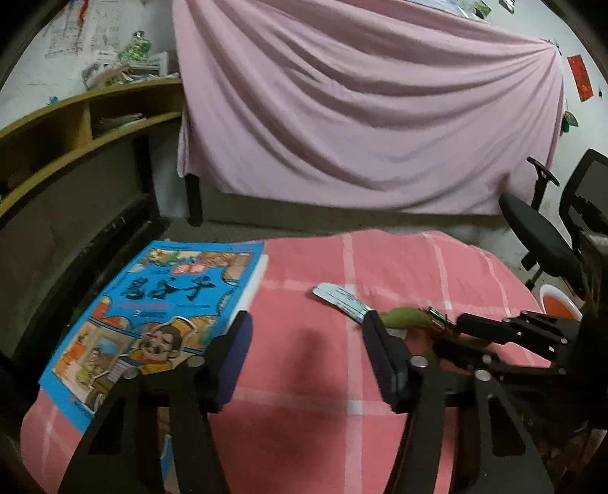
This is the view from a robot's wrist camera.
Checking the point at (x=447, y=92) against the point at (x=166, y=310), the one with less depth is the point at (x=166, y=310).
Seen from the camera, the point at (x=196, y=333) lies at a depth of 12.5 cm.
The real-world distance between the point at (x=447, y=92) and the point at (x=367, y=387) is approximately 103.0 cm.
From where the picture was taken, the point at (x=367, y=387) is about 12.6 cm away.
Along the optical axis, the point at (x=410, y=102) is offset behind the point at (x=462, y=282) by 46.5 cm.
